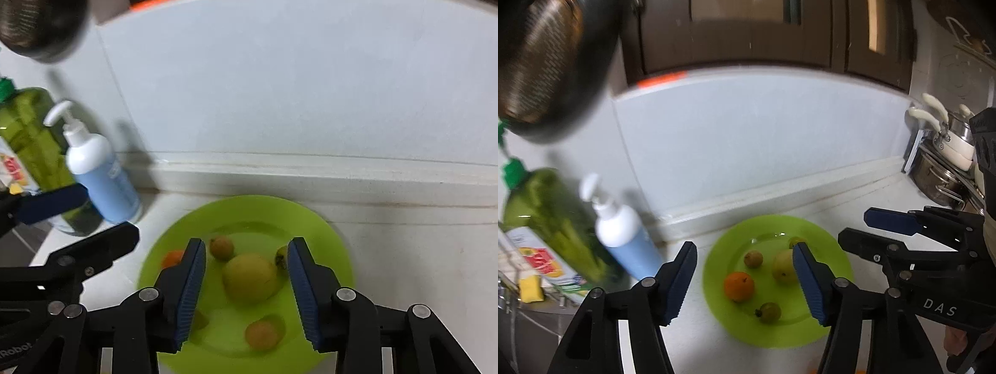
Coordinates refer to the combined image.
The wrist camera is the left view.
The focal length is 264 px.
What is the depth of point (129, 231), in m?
0.13
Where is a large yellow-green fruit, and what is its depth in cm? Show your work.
Pixel: (250, 277)
Edges: (223, 285), (278, 272)
Size in the image = sqrt((278 - 223)^2 + (285 - 272)^2) = 57 px
True size ≈ 4.9 cm
Depth = focal length * true size / size in the image = 264 * 4.9 / 57 = 22.7 cm
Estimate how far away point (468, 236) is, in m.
0.23
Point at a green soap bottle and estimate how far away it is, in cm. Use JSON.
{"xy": [25, 132], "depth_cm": 22.2}
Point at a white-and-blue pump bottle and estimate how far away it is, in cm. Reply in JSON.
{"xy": [102, 171], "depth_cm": 27.0}
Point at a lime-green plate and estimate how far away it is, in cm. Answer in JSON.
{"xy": [320, 230], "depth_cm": 26.8}
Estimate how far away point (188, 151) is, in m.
0.34
